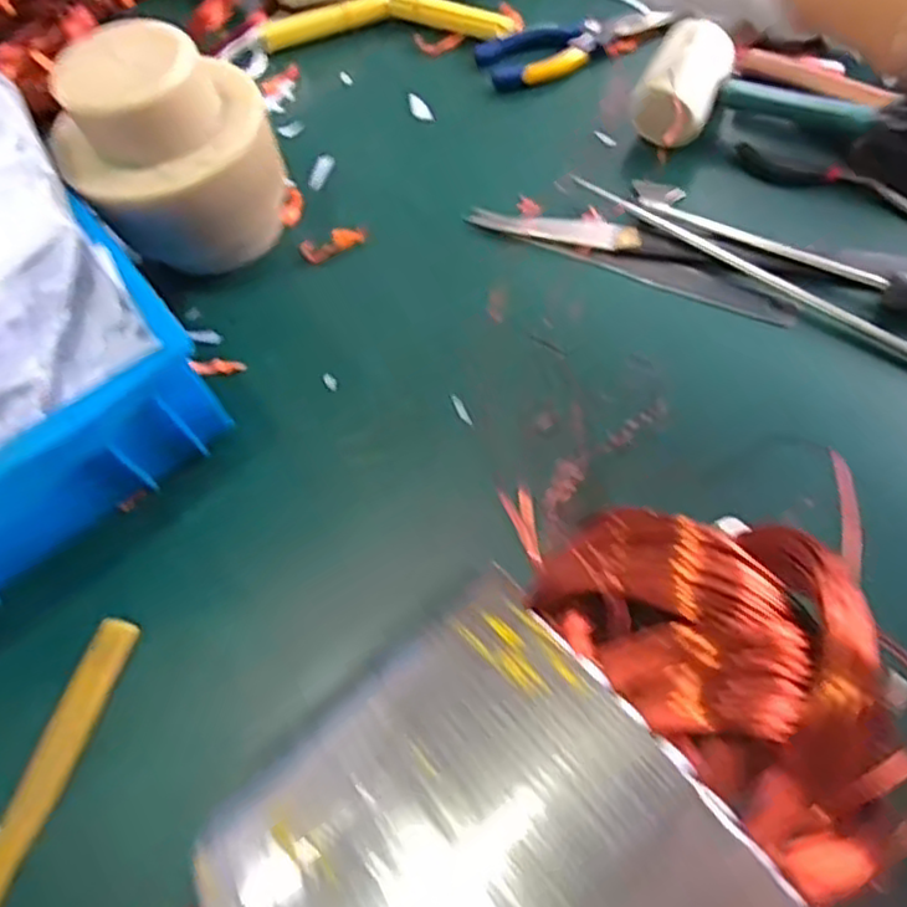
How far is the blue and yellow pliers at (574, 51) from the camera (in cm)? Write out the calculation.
Edge pixels: (477, 65), (672, 17)
Physical span parallel to the image plane ≈ 14.6 cm
Span in the image = sqrt((672 - 477)^2 + (65 - 17)^2) = 201 px
Focal length ≈ 800 px
Depth = focal length * physical span / span in the image = 800 * 14.6 / 201 = 58.1 cm
